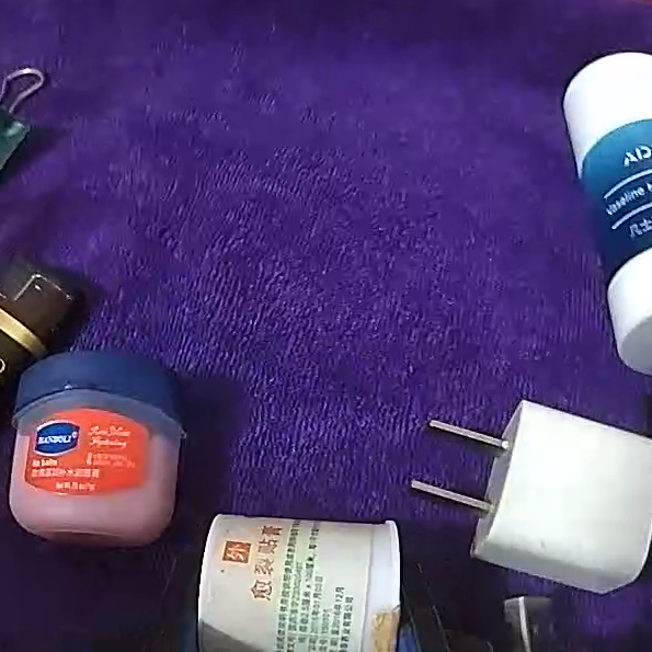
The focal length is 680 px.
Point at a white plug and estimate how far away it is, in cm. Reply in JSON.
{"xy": [569, 495], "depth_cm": 10.6}
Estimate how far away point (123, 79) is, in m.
0.19
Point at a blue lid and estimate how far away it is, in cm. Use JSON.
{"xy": [96, 380], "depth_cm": 12.8}
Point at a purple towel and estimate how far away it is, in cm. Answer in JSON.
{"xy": [336, 183], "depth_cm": 16.6}
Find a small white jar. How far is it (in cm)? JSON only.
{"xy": [298, 602], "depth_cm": 10.0}
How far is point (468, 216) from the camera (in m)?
0.16
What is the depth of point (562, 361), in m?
0.14
